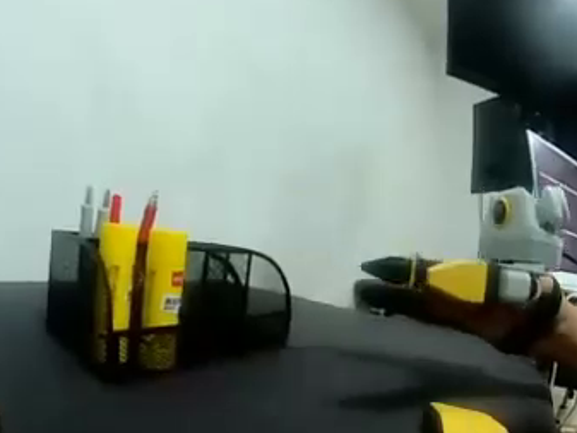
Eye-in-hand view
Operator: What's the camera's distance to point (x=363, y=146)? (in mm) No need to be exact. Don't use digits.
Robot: one thousand three hundred ten millimetres
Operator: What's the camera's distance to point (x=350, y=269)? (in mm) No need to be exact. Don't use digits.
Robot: one thousand three hundred two millimetres
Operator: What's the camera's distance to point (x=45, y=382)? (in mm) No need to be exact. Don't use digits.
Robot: one hundred eighty-one millimetres
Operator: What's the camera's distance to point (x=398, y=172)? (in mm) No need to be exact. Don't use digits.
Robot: one thousand five hundred forty-five millimetres
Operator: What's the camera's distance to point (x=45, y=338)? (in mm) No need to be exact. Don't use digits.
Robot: two hundred fifty-eight millimetres
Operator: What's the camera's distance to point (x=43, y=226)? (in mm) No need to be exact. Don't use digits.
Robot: four hundred ninety-six millimetres
